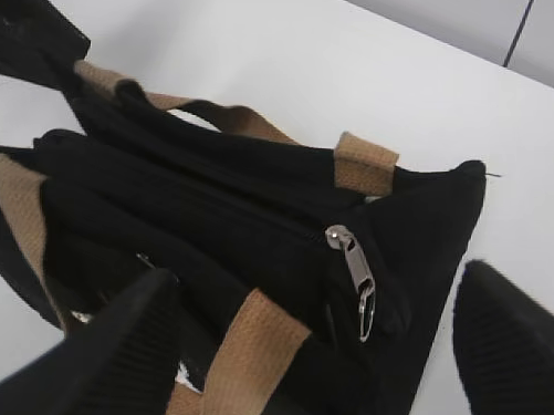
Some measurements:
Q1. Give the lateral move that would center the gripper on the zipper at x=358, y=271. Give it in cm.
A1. Looks like 1.6 centimetres right.

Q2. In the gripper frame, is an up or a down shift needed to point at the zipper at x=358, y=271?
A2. Go down.

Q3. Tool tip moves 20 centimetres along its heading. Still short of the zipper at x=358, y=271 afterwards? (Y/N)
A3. N

